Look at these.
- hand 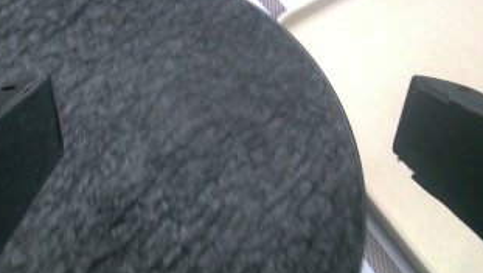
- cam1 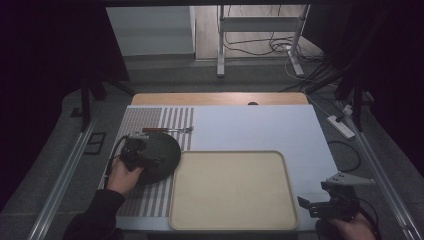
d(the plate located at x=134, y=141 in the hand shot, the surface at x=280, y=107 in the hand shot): 7 cm
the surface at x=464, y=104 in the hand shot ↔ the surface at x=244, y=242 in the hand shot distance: 10 cm
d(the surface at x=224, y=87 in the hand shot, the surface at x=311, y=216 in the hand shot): 7 cm
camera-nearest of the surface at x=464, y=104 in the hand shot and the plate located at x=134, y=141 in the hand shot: the surface at x=464, y=104 in the hand shot
